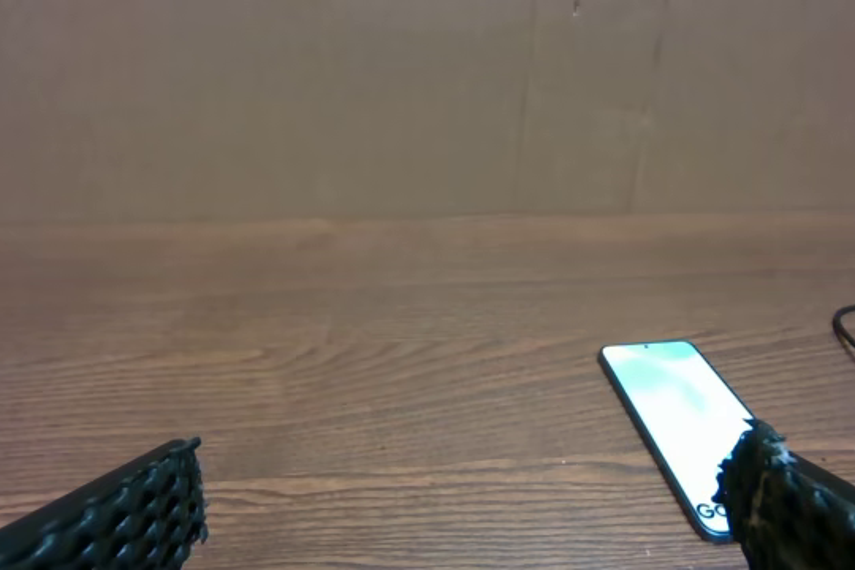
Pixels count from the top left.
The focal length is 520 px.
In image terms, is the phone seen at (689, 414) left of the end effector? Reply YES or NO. NO
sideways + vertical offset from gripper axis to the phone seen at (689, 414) 15.5cm right, 14.7cm down
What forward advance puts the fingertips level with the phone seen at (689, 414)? 18.9cm
